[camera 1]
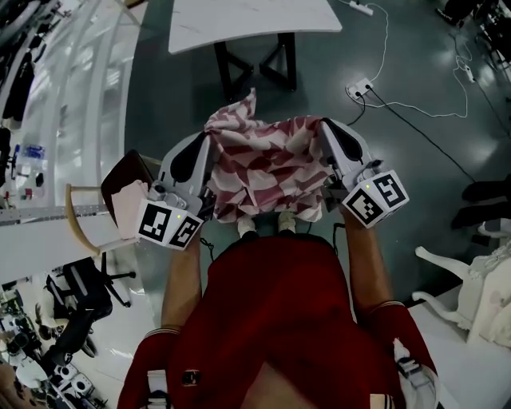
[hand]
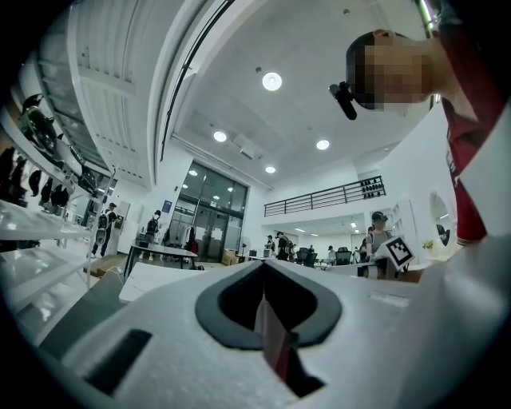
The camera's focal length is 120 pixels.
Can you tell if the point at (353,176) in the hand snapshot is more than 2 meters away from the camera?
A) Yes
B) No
A
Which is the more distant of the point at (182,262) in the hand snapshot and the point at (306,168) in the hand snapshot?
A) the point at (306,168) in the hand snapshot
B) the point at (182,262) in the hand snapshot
A
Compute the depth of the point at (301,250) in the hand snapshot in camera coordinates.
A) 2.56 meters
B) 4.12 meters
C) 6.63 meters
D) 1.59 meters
B
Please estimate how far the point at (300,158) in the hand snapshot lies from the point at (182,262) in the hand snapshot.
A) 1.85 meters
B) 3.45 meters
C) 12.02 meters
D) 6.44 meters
D
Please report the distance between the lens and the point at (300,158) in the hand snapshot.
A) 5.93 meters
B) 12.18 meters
A
